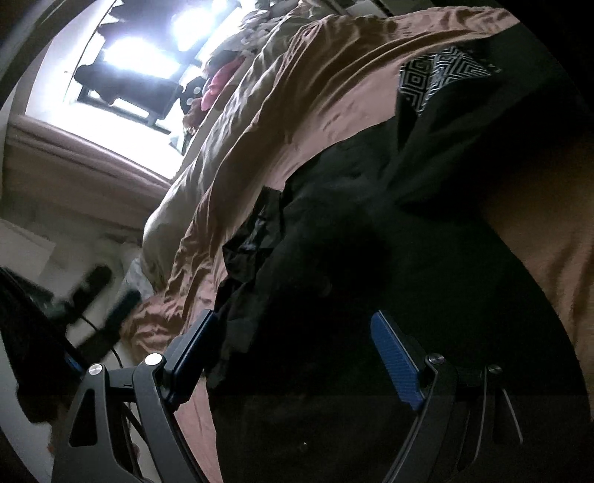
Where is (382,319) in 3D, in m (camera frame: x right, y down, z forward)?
(0.042, 0.031, 0.105)

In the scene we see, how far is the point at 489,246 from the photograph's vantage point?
0.452 feet

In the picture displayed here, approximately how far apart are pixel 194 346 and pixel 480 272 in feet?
0.62

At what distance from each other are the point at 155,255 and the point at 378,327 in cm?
89.7

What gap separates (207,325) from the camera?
91 millimetres

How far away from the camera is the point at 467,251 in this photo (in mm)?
150

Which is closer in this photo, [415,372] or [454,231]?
[415,372]

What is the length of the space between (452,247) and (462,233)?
1.5 cm

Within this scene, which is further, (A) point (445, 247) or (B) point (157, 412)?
(A) point (445, 247)

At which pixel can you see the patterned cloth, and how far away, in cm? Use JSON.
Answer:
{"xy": [434, 78], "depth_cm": 16.1}

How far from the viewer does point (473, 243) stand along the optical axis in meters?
0.15

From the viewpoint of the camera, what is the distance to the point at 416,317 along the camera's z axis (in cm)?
16.1

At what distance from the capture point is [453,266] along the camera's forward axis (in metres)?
0.15

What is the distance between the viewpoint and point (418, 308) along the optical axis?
0.533ft

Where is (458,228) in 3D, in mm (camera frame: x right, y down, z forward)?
(137, -22, 160)

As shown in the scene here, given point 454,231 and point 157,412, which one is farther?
point 454,231

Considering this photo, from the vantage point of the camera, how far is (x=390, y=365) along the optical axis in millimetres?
88

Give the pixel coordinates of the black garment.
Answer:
[353, 208]
